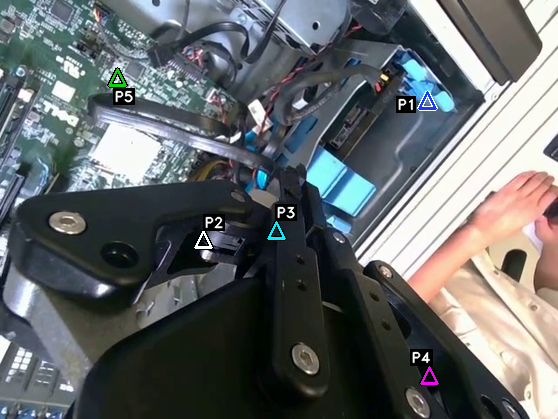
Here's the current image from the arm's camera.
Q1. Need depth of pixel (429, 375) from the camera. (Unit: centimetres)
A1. The camera is 9.3 centimeters from pixel (429, 375).

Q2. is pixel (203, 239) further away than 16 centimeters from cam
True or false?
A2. false

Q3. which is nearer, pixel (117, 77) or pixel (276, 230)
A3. The nearer one is pixel (276, 230).

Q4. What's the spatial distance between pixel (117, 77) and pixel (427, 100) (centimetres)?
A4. It's about 24.2 centimeters.

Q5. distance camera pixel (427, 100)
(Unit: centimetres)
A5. About 24.6 centimeters.

